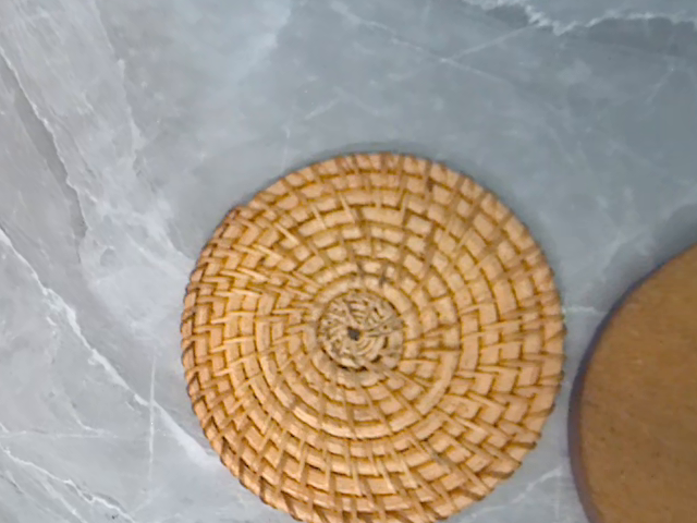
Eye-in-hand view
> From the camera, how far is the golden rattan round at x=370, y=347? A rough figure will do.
Roughly 24cm
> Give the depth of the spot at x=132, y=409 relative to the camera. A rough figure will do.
Roughly 24cm
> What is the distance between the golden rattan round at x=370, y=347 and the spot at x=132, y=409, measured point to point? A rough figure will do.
Roughly 8cm
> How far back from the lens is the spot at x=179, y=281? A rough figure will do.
Roughly 24cm
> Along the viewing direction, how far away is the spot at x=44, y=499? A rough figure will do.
Roughly 23cm
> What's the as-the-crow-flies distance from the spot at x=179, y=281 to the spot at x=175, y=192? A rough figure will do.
Roughly 3cm
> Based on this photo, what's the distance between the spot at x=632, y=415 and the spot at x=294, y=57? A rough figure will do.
Roughly 14cm
